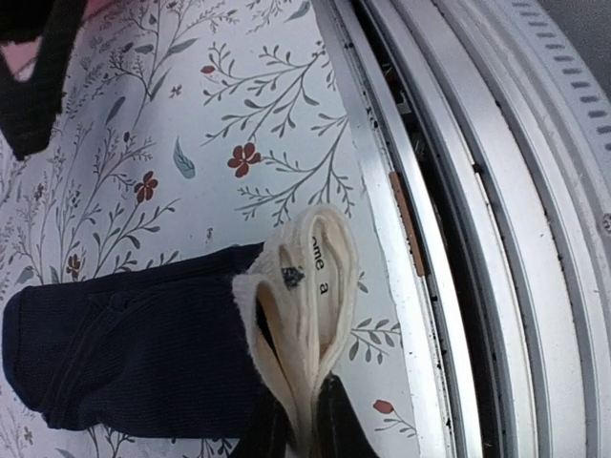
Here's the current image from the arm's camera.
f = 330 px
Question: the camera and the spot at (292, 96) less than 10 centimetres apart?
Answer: no

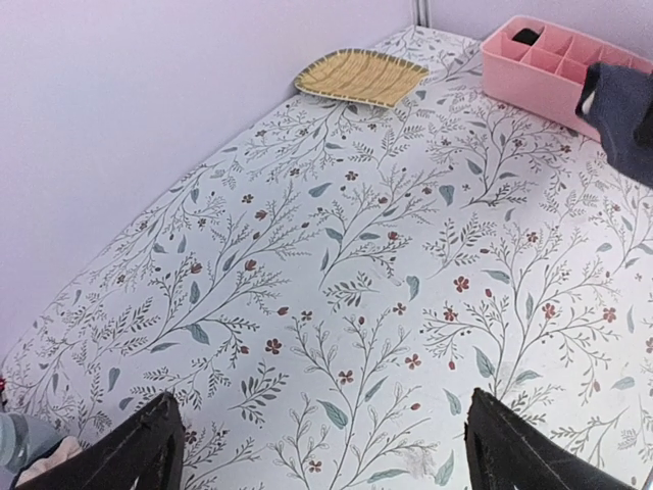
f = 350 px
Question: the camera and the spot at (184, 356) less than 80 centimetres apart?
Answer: yes

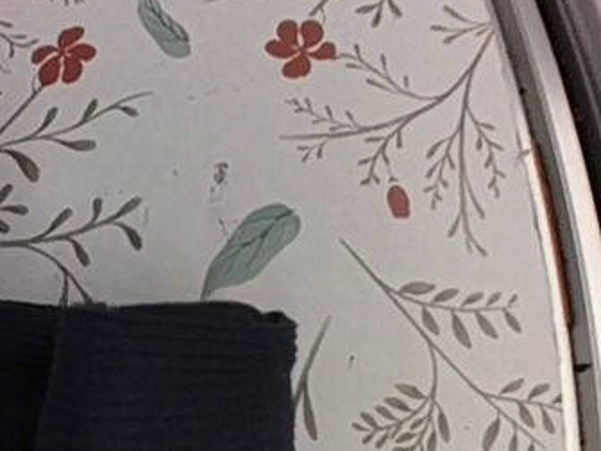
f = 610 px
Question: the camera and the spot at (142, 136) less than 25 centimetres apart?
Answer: yes

